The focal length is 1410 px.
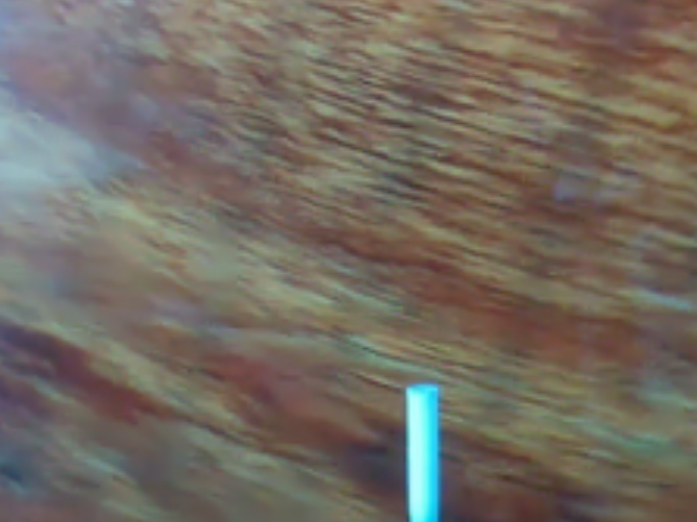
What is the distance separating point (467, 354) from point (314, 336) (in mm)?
42

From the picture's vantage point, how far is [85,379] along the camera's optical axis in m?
0.406

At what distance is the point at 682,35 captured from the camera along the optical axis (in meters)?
0.330

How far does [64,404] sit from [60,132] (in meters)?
0.079

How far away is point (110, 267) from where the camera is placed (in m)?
0.393

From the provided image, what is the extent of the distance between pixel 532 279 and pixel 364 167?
52 mm

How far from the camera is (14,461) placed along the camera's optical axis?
42.1cm

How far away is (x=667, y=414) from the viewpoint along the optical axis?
0.361m

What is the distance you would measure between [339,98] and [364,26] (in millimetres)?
20

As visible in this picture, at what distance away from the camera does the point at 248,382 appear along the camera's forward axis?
15.45 inches

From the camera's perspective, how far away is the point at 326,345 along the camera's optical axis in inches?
15.04

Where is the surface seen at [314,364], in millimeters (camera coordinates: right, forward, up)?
(-9, 385, -28)

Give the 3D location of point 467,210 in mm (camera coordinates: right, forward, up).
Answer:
(30, 359, 13)

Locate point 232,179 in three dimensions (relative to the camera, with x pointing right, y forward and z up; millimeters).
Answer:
(-30, 375, 22)

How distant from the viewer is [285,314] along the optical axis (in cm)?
38.3

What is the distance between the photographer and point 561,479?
1.230 ft

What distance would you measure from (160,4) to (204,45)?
0.050ft

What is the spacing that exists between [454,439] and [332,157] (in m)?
0.082
